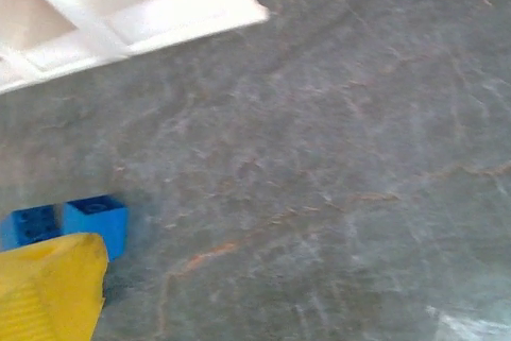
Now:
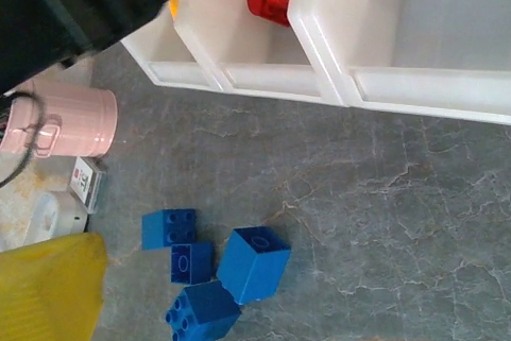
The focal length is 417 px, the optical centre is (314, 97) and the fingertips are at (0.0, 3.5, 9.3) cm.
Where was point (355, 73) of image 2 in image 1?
[110, 22]
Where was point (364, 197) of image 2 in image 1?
[168, 136]
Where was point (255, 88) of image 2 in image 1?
[57, 65]
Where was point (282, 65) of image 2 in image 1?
[63, 35]
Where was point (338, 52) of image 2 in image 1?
[87, 6]
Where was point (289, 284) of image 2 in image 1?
[133, 239]
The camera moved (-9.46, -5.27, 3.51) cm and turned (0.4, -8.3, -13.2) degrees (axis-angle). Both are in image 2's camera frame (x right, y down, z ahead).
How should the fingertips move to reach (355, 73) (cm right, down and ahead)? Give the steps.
In image 1: (110, 22)
Lens distortion: small
Corrected for the turn = (110, 22) rotated by (-0.4, 8.3, 13.2) degrees = (201, -7)
Disparity in x = 201 - 355 = -154 px
Pixels from centre = 201 - 314 = -113 px
Depth = (focal length × move right - pixels from centre × move ahead) / disparity = (417 × (-9.46) - (-113) × 3.51) / (-154) = (-3944.82 - (-396.63)) / (-154) = -3548.19 / (-154) = 23.0 cm
Right of the camera = (x - centre x) × depth / focal length = (355 - 314) × 23.0 / 417 = 2.3 cm
Down from the camera = (y - centre y) × depth / focal length = (73 - 97) × 23.0 / 417 = -1.3 cm
From the fingertips = (right, down, depth) - fingertips = (2.3, -1.3, 23.0) - (0.0, 3.5, 9.3) = (2.3, -4.8, 13.7) cm
Between the fingers? no
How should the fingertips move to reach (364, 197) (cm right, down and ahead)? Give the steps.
In image 1: (168, 136)
Lens distortion: small
Corrected for the turn = (168, 136) rotated by (-0.4, 8.3, 13.2) degrees = (227, 111)
Disparity in x = 227 - 364 = -137 px
Pixels from centre = 227 - 314 = -87 px
Depth = (focal length × move right - pixels from centre × move ahead) / disparity = (417 × (-9.46) - (-87) × 3.51) / (-137) = (-3944.82 - (-305.37)) / (-137) = -3639.45 / (-137) = 26.6 cm
Right of the camera = (x - centre x) × depth / focal length = (364 - 314) × 26.6 / 417 = 3.2 cm
Down from the camera = (y - centre y) × depth / focal length = (197 - 97) × 26.6 / 417 = 6.4 cm
From the fingertips = (right, down, depth) - fingertips = (3.2, 6.4, 26.6) - (0.0, 3.5, 9.3) = (3.2, 2.9, 17.3) cm
Between the fingers? no
